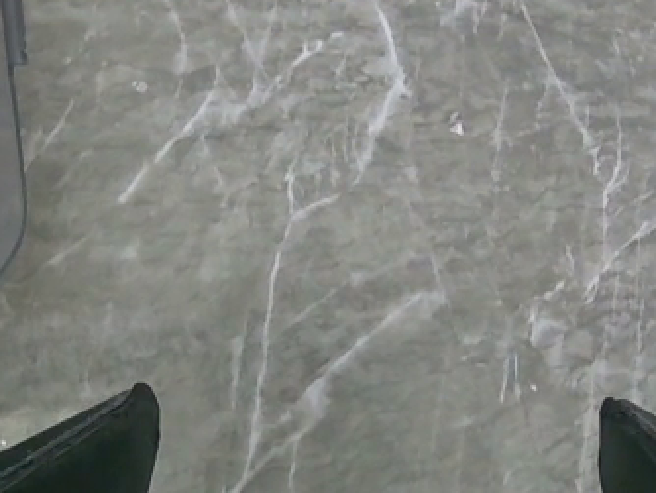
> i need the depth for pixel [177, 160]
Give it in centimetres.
39.7 cm.
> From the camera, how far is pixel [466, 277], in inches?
16.4 in.
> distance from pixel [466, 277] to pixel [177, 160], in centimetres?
16.2 cm.
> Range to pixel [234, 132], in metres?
0.413 m.
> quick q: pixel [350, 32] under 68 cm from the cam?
Yes.
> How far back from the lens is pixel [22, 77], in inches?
15.5 in.
